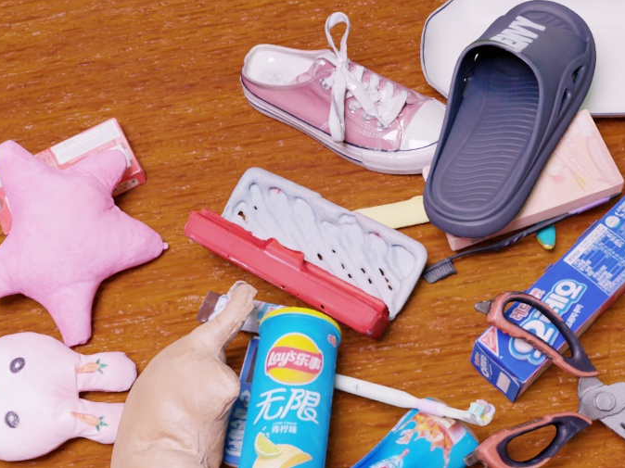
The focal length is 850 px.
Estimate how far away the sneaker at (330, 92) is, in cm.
83.1
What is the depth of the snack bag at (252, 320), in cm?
78.8
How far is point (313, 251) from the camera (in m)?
0.72
